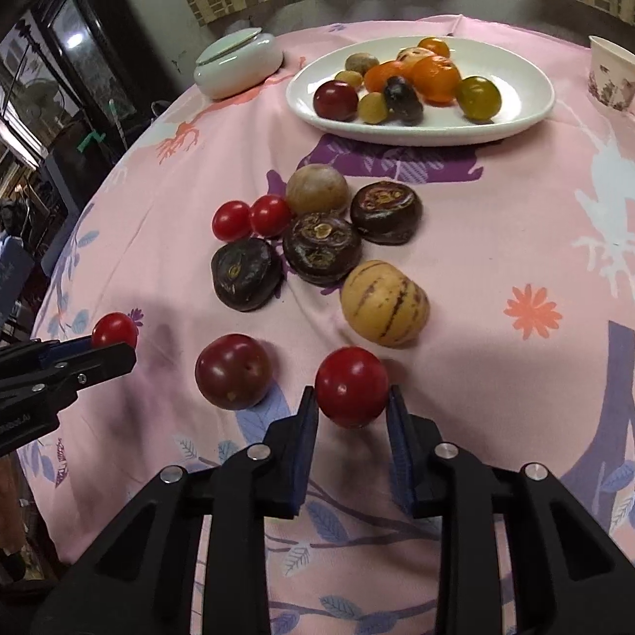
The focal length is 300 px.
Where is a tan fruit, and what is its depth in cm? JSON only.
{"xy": [383, 305], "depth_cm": 12.3}
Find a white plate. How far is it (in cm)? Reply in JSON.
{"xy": [527, 91], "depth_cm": 19.0}
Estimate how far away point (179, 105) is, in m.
0.358
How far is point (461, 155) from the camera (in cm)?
18.8
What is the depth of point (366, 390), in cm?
10.9
